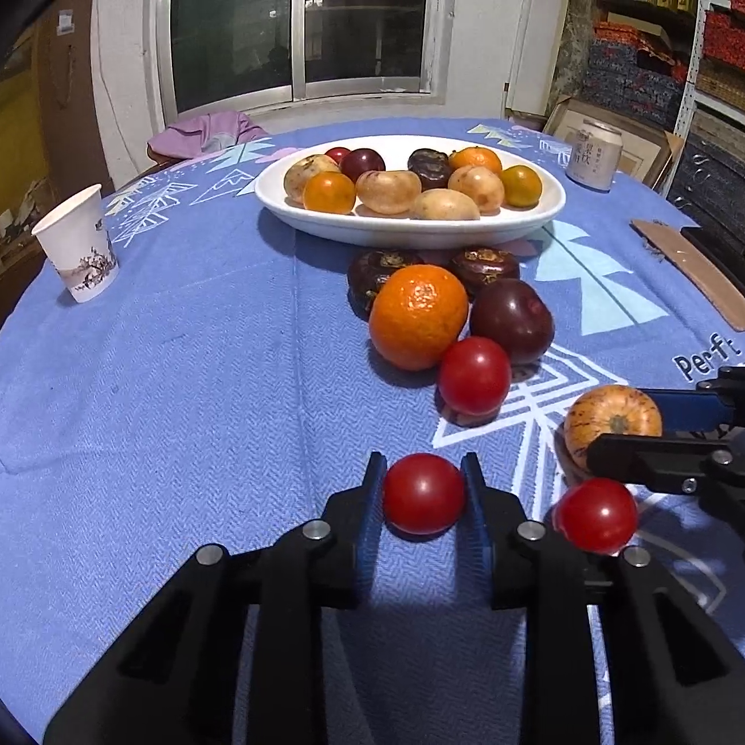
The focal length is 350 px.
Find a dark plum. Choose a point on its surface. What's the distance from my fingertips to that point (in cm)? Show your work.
Where the fingertips would meet: at (421, 469), depth: about 13.1 cm
Dark plum: at (512, 321), depth: about 14.1 cm
Ahead = object depth - fingertip depth = 14.1 - 13.1 = 1.0 cm
Right of the fingertips: about 3.8 cm
Down from the fingertips: about -5.8 cm
Distance = sqrt(ahead^2 + right^2 + down^2) = sqrt(1.0^2 + 3.8^2 + (-5.8)^2) = 7.0 cm
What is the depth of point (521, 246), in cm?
24.0
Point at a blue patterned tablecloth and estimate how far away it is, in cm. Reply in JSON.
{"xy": [170, 402], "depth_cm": 13.9}
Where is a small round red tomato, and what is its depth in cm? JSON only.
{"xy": [423, 494], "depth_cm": 10.4}
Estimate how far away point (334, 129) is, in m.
0.463
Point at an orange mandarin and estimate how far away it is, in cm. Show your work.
Location: (418, 317)
Edges: (388, 362), (447, 269)
Apparent span = sqrt((447 - 388)^2 + (362 - 269)^2) = 110 px
True span: about 4.5 cm
Distance from the camera = focal length * true span / apparent span = 350 * 4.5 / 110 = 14.3 cm
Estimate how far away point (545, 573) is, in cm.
6.2
